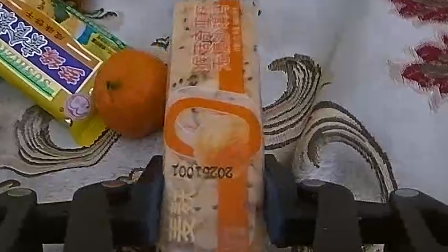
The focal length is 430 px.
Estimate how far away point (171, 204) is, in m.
0.12
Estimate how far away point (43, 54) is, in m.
0.20
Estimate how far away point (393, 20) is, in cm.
16.5
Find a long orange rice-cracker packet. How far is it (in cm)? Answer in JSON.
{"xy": [213, 235], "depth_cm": 11.0}
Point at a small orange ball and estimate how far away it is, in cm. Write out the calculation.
Location: (130, 83)
Endpoints: (125, 136), (134, 49)
Size in the image = sqrt((134 - 125)^2 + (136 - 49)^2) = 87 px
Physical size ≈ 3.7 cm
Depth = focal length * physical size / size in the image = 430 * 3.7 / 87 = 18.3 cm
